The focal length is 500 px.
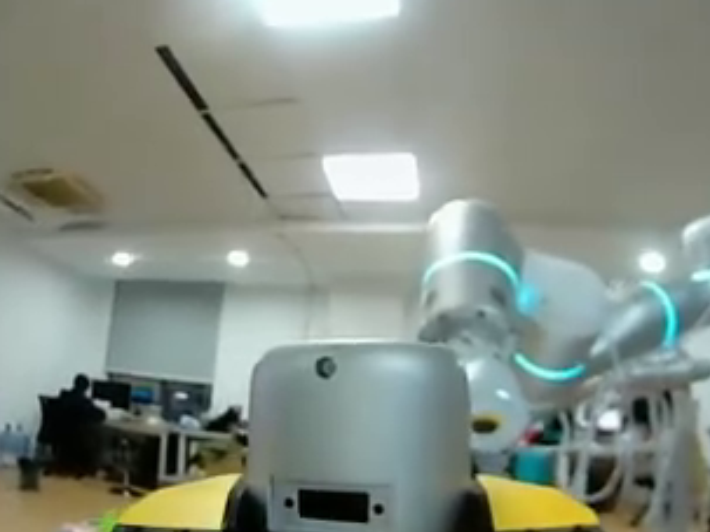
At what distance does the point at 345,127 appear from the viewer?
2.853 m

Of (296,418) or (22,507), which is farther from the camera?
(22,507)

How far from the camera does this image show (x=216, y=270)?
5.212 meters

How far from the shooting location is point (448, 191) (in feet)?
11.582

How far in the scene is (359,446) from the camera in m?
0.084

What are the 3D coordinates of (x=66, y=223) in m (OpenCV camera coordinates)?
(-2.883, -0.423, 4.363)

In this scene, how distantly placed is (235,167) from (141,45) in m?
1.303

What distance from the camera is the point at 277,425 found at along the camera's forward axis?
90 millimetres

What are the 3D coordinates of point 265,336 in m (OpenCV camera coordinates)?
(-0.949, 0.749, 5.203)

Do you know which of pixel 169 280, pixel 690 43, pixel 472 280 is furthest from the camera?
pixel 169 280

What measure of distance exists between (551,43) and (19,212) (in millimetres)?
4652

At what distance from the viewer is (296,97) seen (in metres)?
2.574

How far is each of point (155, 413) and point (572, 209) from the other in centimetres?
465.3

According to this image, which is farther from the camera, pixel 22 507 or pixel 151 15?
pixel 22 507

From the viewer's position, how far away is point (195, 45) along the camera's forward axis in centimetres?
215.6

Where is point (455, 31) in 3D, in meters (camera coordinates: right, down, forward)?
(0.449, -1.059, 2.033)

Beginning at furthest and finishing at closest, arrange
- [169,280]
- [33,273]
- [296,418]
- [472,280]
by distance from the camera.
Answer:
[169,280] > [33,273] > [472,280] > [296,418]

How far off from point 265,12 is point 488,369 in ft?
6.653

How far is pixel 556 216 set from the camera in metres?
3.774

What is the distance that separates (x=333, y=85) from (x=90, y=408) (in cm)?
437.6

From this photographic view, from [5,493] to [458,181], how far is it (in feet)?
14.202

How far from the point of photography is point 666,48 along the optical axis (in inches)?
73.69

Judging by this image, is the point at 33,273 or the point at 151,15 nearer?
the point at 151,15
